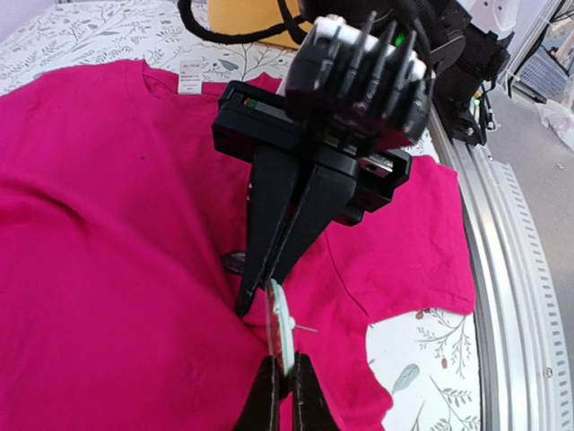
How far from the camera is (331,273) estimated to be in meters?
0.211

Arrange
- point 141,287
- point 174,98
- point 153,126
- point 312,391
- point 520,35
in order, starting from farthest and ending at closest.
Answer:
point 520,35 → point 174,98 → point 153,126 → point 141,287 → point 312,391

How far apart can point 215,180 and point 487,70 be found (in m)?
0.373

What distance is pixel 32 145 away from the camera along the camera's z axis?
8.58 inches

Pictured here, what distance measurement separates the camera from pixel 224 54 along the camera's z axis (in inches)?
13.87

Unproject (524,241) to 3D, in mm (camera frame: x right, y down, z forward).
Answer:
(279, 34, 280)

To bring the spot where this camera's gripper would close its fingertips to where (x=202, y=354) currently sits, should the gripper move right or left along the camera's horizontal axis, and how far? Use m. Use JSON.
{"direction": "left", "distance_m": 0.052}

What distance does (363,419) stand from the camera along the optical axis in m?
0.160

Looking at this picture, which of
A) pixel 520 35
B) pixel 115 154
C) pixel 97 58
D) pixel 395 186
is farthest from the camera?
pixel 520 35

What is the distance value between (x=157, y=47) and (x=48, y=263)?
1.005 feet

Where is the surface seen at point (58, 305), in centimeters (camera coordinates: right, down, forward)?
(-14.9, 6.2, 15.7)

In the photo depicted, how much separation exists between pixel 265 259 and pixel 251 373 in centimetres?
8.7

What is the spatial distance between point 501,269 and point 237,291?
25.5 centimetres

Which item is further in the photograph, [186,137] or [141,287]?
[186,137]

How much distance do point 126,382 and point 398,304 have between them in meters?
0.191

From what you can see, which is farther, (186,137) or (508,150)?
(508,150)

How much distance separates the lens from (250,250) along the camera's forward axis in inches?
5.28

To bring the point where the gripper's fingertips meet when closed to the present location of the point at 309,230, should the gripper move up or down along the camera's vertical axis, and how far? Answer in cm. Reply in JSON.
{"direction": "up", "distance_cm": 4.4}

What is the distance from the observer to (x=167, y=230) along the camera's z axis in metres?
0.205

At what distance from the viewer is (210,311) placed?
0.607ft

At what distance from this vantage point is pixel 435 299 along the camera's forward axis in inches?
8.51

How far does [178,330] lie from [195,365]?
2.5 centimetres

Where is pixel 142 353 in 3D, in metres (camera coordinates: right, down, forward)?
(-0.087, 0.086, 0.159)

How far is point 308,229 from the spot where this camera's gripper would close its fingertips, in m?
0.061

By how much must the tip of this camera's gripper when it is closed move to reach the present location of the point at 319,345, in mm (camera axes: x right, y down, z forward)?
(22, 33, 87)

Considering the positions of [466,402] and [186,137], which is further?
[186,137]

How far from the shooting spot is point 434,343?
19.8 cm
